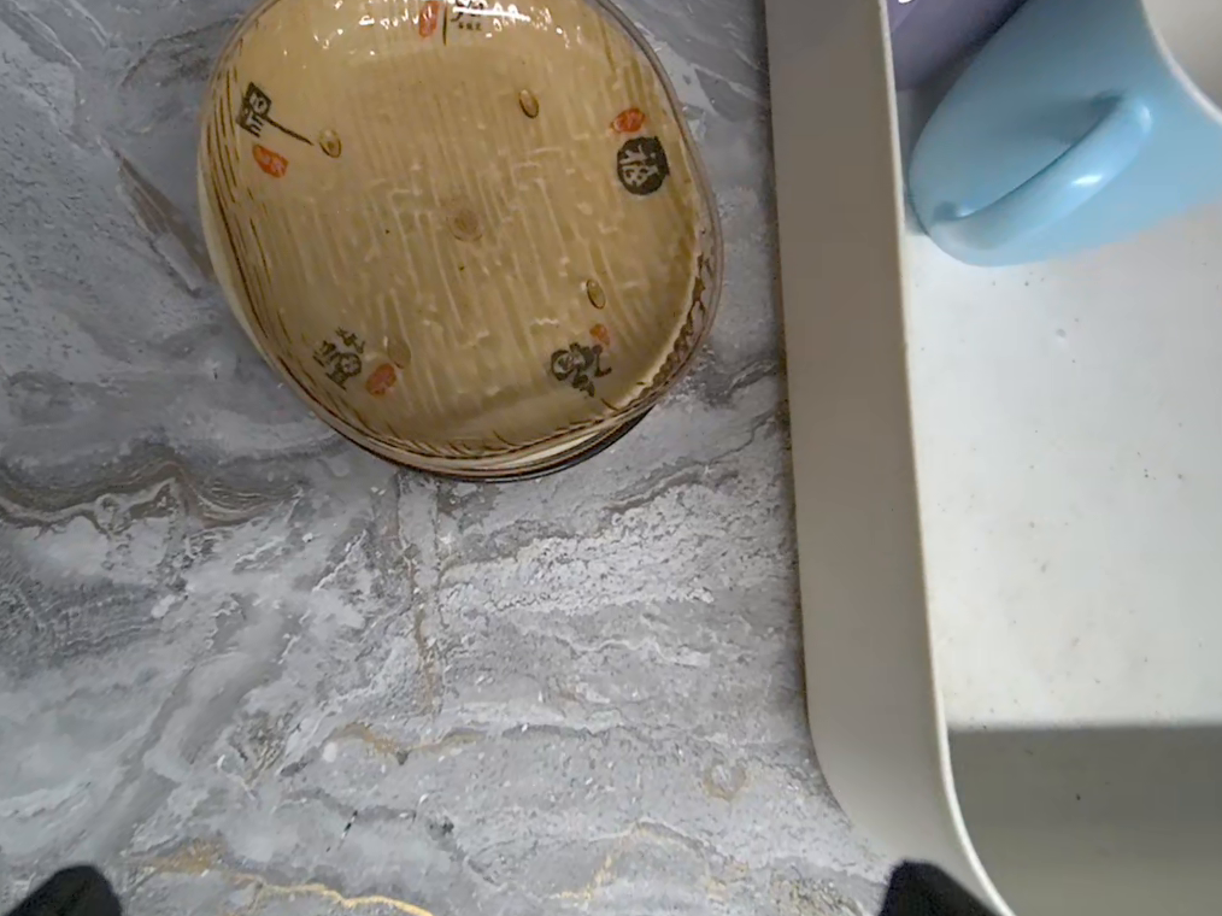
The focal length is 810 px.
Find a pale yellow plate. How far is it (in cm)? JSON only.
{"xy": [453, 188], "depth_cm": 25.2}
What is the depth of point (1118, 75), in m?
0.217
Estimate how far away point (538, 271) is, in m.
0.256
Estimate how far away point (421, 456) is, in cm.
22.2
